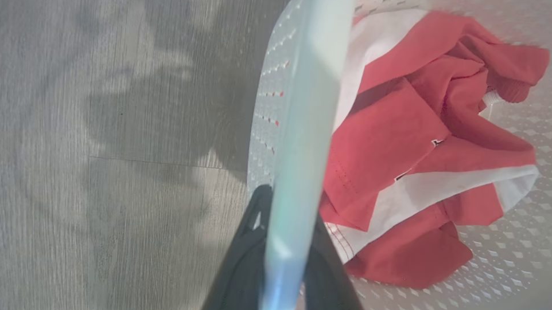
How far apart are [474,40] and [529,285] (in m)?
0.194

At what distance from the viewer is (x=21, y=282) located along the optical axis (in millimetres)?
289

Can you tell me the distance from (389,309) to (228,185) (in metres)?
0.202

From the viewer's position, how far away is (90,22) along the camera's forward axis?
0.838 feet

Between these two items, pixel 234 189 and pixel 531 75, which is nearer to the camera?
pixel 531 75

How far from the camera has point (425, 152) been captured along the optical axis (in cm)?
17.3

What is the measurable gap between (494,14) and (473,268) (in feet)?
0.648

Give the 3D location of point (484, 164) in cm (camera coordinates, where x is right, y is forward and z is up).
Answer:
(13.9, 17.9, -0.7)

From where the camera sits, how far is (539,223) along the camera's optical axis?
21.9 cm

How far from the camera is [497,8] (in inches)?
7.09

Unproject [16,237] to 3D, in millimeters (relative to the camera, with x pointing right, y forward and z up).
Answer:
(-257, 279, -82)

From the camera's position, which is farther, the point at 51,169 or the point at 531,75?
the point at 51,169

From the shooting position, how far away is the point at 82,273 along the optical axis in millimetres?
304

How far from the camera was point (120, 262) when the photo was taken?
1.021 feet

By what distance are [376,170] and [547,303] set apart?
169mm

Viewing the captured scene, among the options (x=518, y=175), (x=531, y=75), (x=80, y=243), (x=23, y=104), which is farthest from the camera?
(x=80, y=243)

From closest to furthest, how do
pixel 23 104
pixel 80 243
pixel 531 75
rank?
1. pixel 531 75
2. pixel 23 104
3. pixel 80 243

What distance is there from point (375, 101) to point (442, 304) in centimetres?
15.4

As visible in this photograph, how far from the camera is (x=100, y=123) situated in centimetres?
27.7

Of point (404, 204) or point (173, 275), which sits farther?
point (173, 275)

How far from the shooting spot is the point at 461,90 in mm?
187

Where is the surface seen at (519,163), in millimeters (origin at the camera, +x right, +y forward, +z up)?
(167, 180, -6)

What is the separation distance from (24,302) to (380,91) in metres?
0.405
